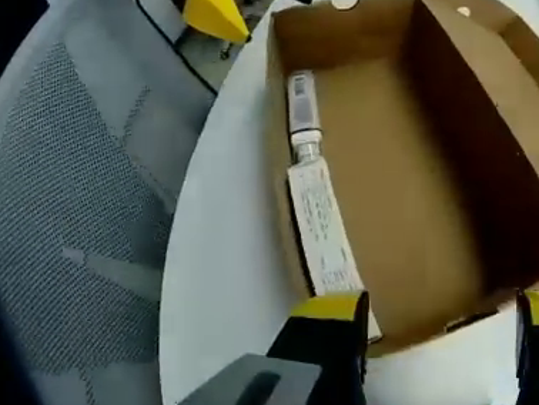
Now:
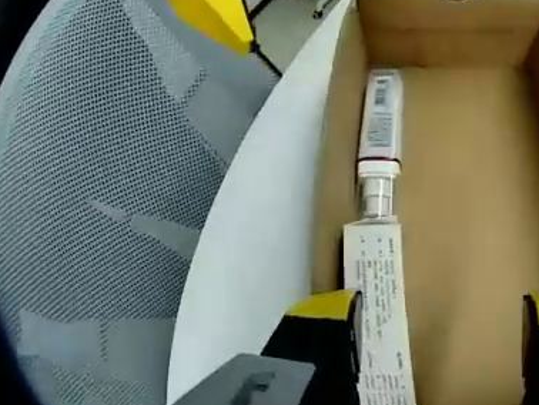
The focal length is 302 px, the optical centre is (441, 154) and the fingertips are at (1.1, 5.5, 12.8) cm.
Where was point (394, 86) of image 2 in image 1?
[308, 81]
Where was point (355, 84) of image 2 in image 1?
[279, 84]
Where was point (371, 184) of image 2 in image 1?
[303, 148]
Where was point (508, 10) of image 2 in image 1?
[384, 12]
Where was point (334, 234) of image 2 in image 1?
[282, 179]
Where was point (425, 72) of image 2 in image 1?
[328, 68]
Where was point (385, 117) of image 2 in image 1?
[305, 101]
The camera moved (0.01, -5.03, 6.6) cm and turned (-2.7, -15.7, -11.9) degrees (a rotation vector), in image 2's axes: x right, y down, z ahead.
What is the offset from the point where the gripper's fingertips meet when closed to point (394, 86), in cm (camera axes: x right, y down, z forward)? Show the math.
Match in image 1: (308, 81)
Lens distortion: too large to triangulate
Depth by eye: about 21.8 cm
Right of the camera = (x - centre x) * depth / focal length = (394 - 441) * 21.8 / 302 = -3.4 cm
Down from the camera = (y - centre y) * depth / focal length = (86 - 154) * 21.8 / 302 = -4.9 cm
Offset = (right, down, depth) - fingertips = (-3.4, -4.9, 21.8) - (1.1, 5.5, 12.8) = (-4.5, -10.4, 9.0) cm
Between the fingers? no
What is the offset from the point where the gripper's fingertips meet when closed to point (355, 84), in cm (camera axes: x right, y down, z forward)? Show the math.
Match in image 1: (279, 84)
Lens distortion: too large to triangulate
Depth by eye: about 19.7 cm
Right of the camera: about -5.9 cm
Down from the camera: about -4.8 cm
Offset = (right, down, depth) - fingertips = (-5.9, -4.8, 19.7) - (1.1, 5.5, 12.8) = (-7.0, -10.3, 6.9) cm
Between the fingers? no
